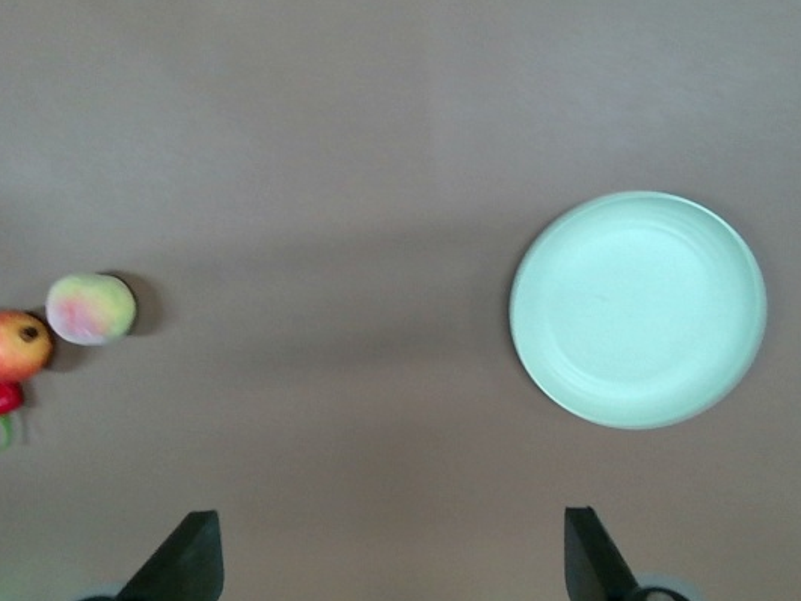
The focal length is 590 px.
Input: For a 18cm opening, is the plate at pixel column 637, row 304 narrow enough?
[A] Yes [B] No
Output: [B] No
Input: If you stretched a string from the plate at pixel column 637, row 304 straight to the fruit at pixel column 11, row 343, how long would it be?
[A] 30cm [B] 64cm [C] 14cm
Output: [B] 64cm
